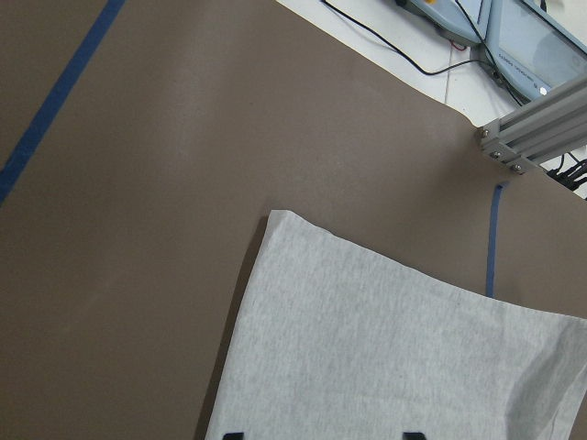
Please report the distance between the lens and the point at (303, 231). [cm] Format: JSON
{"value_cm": 32.3}
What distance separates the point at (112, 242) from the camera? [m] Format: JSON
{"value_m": 0.269}
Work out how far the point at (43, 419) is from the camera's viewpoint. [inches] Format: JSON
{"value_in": 9.0}
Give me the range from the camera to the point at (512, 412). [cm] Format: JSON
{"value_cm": 38.0}
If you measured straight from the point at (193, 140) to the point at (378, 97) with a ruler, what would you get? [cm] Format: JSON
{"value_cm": 19.7}
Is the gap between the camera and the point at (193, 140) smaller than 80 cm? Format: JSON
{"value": true}
